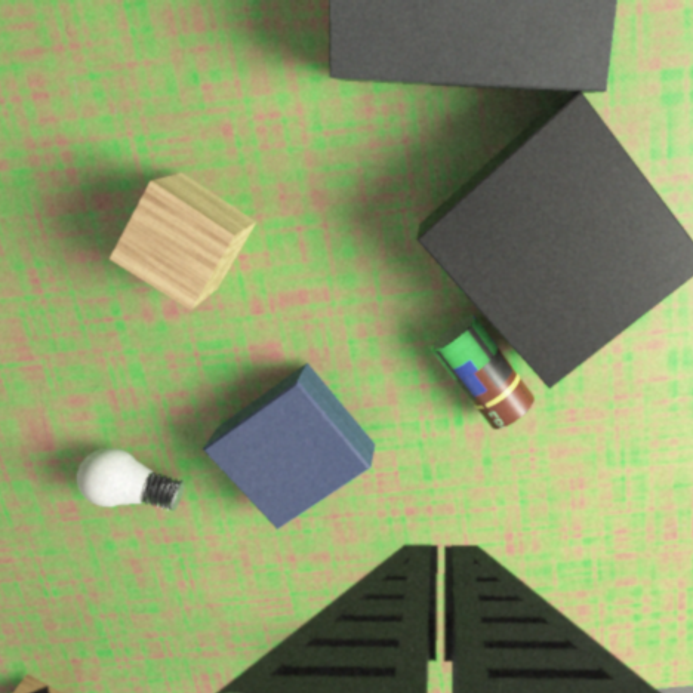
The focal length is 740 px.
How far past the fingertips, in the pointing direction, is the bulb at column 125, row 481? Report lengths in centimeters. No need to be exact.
22 cm

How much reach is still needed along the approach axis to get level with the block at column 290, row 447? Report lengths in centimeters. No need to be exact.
22 cm

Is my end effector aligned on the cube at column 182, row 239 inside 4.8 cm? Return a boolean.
false

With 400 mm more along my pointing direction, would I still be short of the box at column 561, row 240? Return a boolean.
false

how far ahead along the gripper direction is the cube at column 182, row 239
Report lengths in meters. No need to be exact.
0.21 m

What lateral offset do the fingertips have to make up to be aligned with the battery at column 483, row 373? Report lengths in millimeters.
19 mm right

